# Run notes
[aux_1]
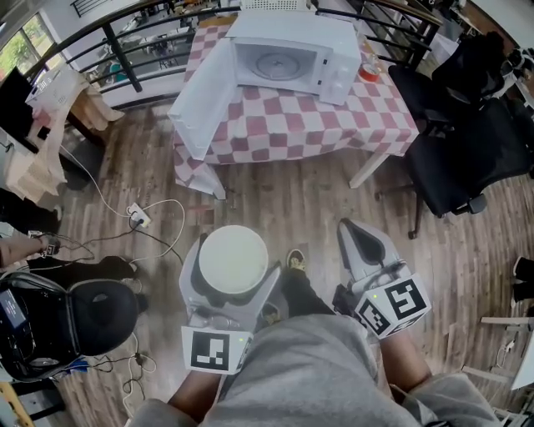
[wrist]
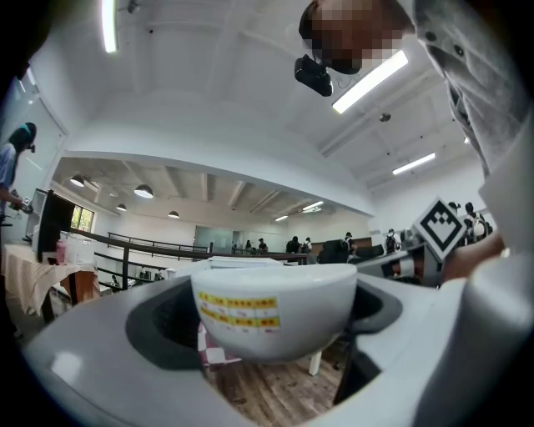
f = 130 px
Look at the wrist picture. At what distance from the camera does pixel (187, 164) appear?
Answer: roughly 5.1ft
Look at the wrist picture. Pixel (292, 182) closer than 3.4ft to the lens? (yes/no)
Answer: no
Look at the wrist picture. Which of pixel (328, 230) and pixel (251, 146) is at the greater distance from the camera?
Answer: pixel (328, 230)
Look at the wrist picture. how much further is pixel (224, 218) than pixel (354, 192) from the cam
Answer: roughly 9.2ft
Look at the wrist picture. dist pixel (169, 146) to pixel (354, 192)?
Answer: roughly 14.6ft
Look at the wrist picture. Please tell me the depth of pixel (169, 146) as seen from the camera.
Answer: roughly 4.7ft
